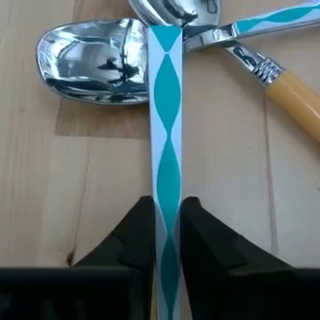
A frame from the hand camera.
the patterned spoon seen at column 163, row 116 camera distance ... 10.6 centimeters
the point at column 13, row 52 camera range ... 12.5 centimeters
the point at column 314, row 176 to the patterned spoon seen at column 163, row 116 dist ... 6.4 centimeters
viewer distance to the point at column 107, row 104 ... 11.1 centimeters
